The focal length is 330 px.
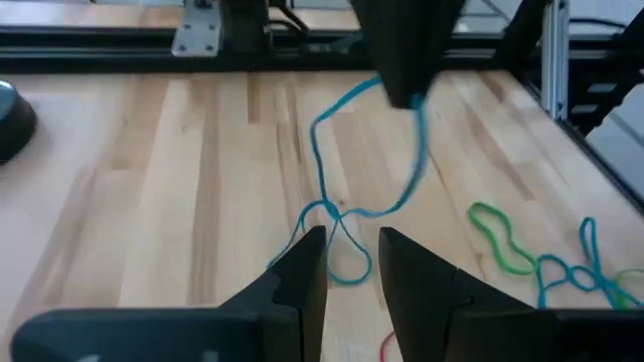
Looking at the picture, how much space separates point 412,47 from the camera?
4.64 inches

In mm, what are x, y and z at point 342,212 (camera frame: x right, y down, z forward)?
(15, 24, 275)

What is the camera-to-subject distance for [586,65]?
462 millimetres

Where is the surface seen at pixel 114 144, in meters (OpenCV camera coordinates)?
(-0.195, -0.037, 0.300)

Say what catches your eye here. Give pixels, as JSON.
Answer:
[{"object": "thin blue rubber band", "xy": [327, 205]}]

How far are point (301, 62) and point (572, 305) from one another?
35.7cm

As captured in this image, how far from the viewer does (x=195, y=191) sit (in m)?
0.275

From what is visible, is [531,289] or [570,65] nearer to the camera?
[531,289]

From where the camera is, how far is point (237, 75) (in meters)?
0.385

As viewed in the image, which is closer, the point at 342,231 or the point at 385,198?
the point at 342,231

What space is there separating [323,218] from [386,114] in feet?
0.524

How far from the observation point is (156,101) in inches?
13.52

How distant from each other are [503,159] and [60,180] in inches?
16.21

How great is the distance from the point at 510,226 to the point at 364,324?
0.518 feet

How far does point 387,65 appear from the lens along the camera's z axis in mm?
126

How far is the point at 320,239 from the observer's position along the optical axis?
0.310 feet

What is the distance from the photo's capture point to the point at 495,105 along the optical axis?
1.303 ft

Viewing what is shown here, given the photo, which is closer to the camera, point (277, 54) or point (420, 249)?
point (420, 249)
